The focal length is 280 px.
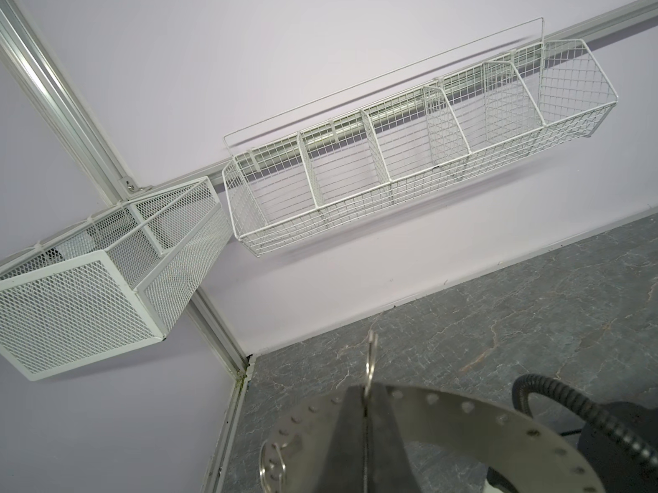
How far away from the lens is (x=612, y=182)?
1.840ft

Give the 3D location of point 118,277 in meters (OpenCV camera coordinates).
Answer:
(-0.188, 0.026, 0.277)

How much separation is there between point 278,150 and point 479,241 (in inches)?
18.46

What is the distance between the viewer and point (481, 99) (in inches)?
18.84

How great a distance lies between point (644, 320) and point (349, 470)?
58.9 cm

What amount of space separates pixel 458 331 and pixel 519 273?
0.198 metres

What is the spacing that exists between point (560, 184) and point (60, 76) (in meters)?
0.915

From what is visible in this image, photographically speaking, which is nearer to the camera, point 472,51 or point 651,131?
point 472,51

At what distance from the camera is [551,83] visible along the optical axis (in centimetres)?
46.1

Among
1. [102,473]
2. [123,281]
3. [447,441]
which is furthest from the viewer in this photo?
[102,473]

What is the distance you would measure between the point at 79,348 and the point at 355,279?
45.2cm

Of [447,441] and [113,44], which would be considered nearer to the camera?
[447,441]

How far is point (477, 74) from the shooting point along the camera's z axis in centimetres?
44.7

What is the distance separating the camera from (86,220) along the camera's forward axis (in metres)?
0.426

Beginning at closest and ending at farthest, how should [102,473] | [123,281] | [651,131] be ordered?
[123,281] < [102,473] < [651,131]

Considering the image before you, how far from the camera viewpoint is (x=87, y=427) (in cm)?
38.7

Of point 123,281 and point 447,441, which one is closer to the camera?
point 447,441

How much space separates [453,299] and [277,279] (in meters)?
0.383

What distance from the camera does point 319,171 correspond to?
53.1 cm

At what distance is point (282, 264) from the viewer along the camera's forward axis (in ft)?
2.031

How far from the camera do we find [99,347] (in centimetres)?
30.7

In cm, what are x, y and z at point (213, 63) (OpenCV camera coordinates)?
(-17.6, -26.6, 45.5)

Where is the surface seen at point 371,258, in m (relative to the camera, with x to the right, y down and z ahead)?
(0.097, 0.024, 0.619)
